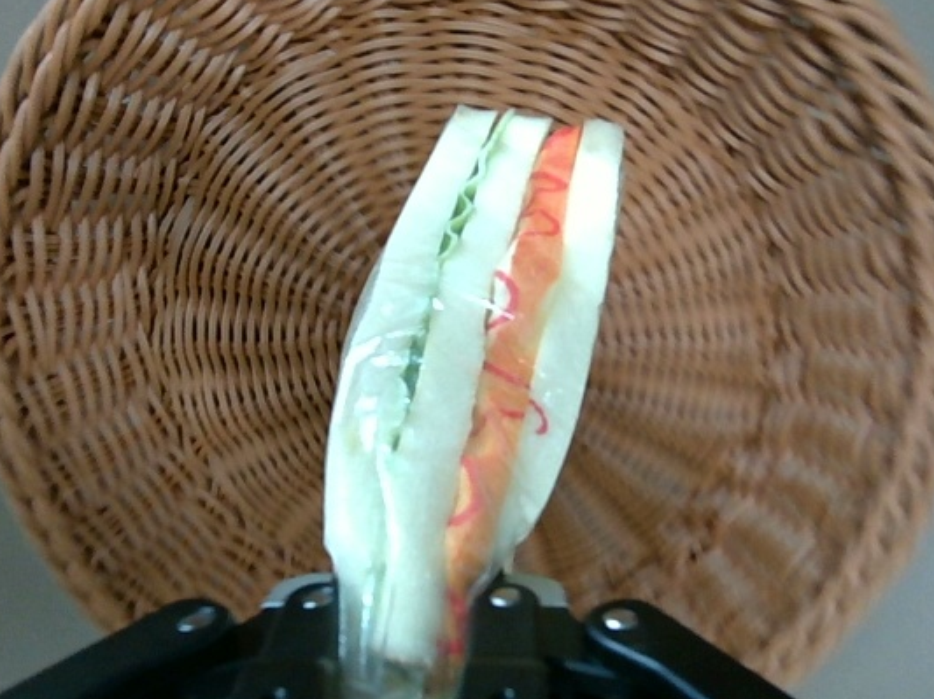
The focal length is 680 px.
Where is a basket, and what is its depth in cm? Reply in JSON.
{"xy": [163, 247], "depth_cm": 23.9}
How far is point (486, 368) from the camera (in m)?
0.138
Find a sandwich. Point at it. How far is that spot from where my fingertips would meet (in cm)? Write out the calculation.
Where the fingertips would meet: pixel (432, 545), depth ~ 16.3 cm
Sandwich: pixel (470, 389), depth ~ 13.5 cm
Forward = object depth - fingertip depth = 13.5 - 16.3 = -2.8 cm
Right of the fingertips ~ 1.0 cm
Down from the fingertips ~ -4.0 cm
Straight-line distance = sqrt(forward**2 + right**2 + down**2) = sqrt((-2.8)**2 + 1.0**2 + (-4.0)**2) = 5.0 cm
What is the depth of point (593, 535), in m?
0.250
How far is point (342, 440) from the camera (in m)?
0.131
